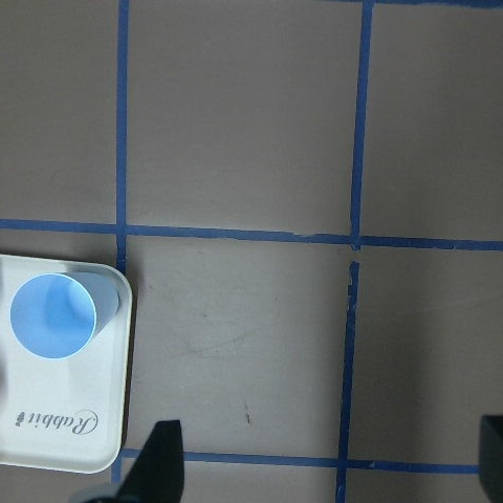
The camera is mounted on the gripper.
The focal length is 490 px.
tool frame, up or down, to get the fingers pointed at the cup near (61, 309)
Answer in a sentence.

For pointing at the cup near (61, 309), the required vertical shift in the gripper's frame is down.

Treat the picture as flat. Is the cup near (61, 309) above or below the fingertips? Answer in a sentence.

The cup near (61, 309) appears above the fingertips in the picture.

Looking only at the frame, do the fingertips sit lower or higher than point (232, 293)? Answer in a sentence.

In the frame, the fingertips appear lower than point (232, 293).

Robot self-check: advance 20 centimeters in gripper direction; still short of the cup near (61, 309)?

Yes

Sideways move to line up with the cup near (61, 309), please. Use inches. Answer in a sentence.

Taken left-right from the claw, the cup near (61, 309) is located 9.6 inches left.

